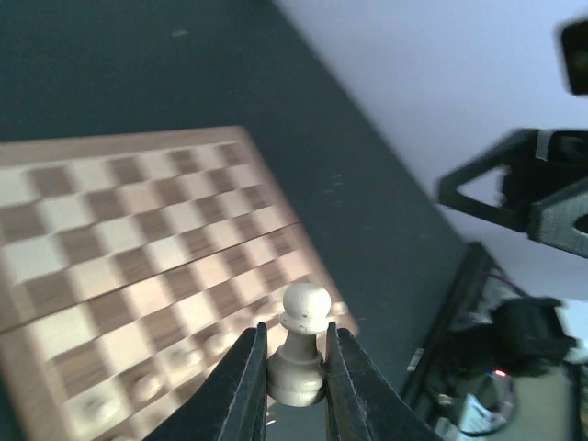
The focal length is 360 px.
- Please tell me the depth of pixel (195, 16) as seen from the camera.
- 55.2 centimetres from the camera.
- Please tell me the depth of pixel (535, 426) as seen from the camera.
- 55.4 centimetres from the camera.
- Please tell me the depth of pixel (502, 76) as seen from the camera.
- 61.6 centimetres from the camera.
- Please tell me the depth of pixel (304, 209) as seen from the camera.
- 48.6 centimetres from the camera.
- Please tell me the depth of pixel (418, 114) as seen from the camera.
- 71.8 centimetres from the camera.
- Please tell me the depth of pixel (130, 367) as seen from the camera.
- 26.0 centimetres from the camera.
